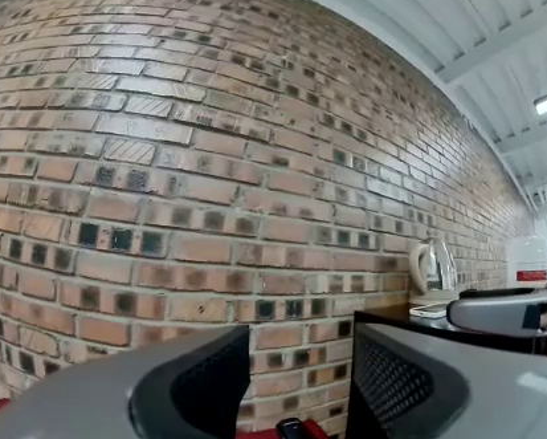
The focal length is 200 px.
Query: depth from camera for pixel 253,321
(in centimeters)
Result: 40.5 centimeters
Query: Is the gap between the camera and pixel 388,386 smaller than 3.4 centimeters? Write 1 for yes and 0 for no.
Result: 0
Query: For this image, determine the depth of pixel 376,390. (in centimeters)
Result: 5.8 centimeters
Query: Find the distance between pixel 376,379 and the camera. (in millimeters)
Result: 60 millimeters
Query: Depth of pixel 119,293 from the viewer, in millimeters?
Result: 333 millimeters
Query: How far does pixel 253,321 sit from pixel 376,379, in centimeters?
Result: 38.8 centimeters
